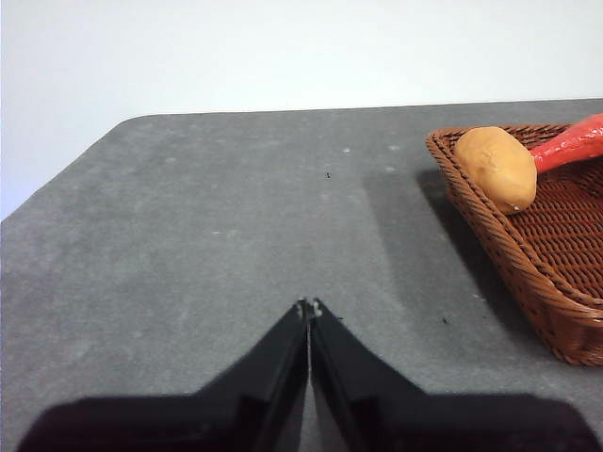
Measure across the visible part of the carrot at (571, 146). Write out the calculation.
True size ~ 3.2 cm
Opposite edges: (566, 130), (576, 161)
Size in the image = sqrt((576 - 566)**2 + (161 - 130)**2) = 33 px
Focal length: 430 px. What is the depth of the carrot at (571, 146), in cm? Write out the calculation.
Depth = focal length * true size / size in the image = 430 * 3.2 / 33 = 41.7 cm
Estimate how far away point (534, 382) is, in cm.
25.3
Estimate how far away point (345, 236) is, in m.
0.393
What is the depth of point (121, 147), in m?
0.624
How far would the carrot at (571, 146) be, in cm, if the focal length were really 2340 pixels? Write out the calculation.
Depth = focal length * true size / size in the image = 2340 * 3.2 / 33 = 226.9 cm
